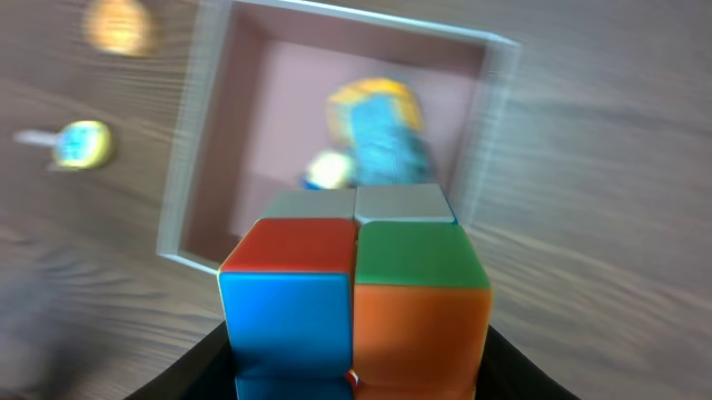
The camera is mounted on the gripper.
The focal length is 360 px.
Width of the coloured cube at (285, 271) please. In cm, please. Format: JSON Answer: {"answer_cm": 2.4}
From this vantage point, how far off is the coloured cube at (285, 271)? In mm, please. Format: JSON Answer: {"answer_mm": 66}
